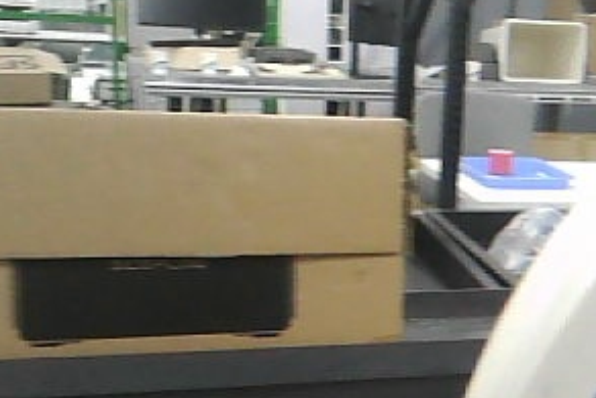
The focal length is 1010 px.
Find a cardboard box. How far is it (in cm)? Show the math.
Pixel: (33, 231)
Edge pixels: (132, 113), (132, 352)
Span in pixels = 352 - 113 = 239 px
True span ≈ 22.2 cm
Depth = focal length × true span / span in pixels = 1010 × 22.2 / 239 = 93.8 cm
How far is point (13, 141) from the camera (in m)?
0.890
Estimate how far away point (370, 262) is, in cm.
100.2
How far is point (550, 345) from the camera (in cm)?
8.8
